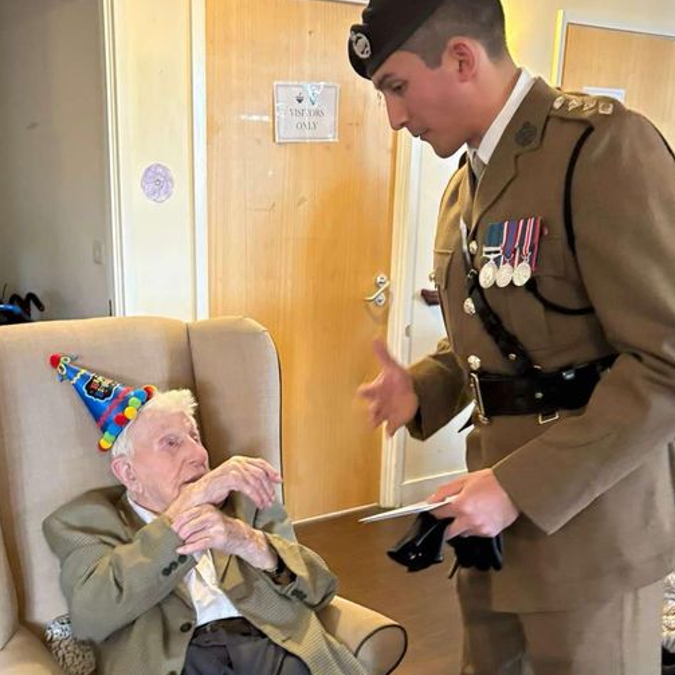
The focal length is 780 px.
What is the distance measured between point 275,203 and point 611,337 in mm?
1821

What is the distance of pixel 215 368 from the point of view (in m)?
1.67

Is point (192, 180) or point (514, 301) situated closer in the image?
point (514, 301)

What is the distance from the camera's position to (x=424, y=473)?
3.28 metres

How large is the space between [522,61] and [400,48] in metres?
2.12

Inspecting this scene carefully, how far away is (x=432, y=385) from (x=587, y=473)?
1.44 feet

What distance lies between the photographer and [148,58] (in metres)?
2.31

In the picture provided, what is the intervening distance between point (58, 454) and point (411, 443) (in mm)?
1899

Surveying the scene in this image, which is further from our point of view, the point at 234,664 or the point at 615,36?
the point at 615,36

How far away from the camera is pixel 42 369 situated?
1489mm

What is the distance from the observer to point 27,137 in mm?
3161

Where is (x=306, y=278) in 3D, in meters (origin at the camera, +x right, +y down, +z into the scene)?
(-0.11, -0.22, 2.82)

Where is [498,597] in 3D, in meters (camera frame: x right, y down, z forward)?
(0.25, 0.41, 1.23)

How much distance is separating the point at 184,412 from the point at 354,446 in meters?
1.67

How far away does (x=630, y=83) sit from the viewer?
3.36 metres

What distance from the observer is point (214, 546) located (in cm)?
136

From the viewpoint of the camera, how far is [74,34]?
2606 mm

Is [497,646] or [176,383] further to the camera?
[176,383]

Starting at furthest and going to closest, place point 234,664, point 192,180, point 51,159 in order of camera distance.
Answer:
point 51,159, point 192,180, point 234,664

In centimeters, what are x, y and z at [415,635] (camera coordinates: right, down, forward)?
(24, 91, 240)

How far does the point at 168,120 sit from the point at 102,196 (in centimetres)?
39

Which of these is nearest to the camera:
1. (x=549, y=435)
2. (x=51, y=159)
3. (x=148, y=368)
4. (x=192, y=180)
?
(x=549, y=435)

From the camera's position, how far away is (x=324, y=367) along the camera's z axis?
295cm
